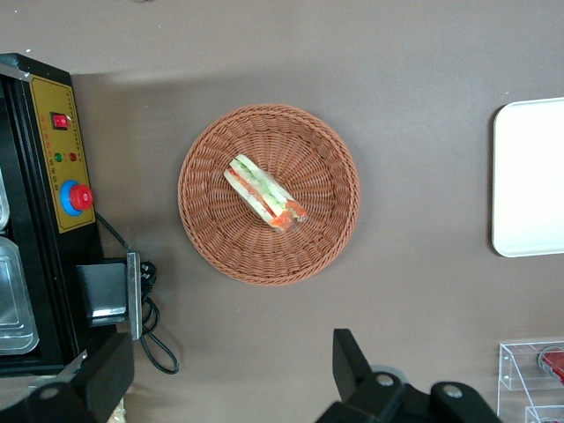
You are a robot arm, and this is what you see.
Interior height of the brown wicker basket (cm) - 4.5 centimeters
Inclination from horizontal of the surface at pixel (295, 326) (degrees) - 0 deg
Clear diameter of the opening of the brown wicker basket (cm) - 27.6 centimeters
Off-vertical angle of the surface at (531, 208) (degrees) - 89 deg
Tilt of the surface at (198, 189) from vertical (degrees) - 35 deg
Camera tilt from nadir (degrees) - 10 deg
